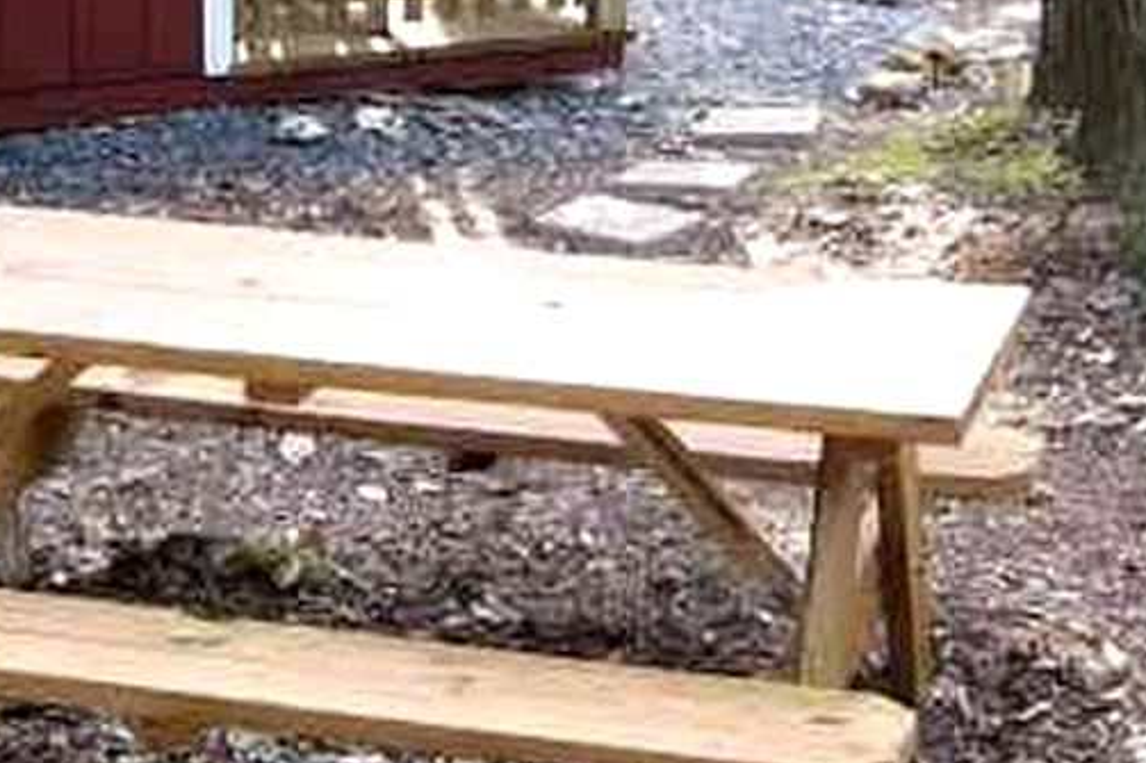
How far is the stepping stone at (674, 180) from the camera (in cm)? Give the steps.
Endpoints: (612, 177), (747, 183)
Actual size ≈ 36.2 cm
Apparent size = √((747 − 612)² + (183 − 177)²) = 135 px
Focal length ≈ 3430 px
Distance = focal length × actual size / apparent size = 3430 × 36.2 / 135 = 919.7 cm
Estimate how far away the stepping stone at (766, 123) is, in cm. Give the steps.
Endpoints: (693, 125), (821, 125)
Actual size ≈ 37.2 cm
Apparent size = 821 − 693 = 128 px
Distance = focal length × actual size / apparent size = 3430 × 37.2 / 128 = 996.8 cm
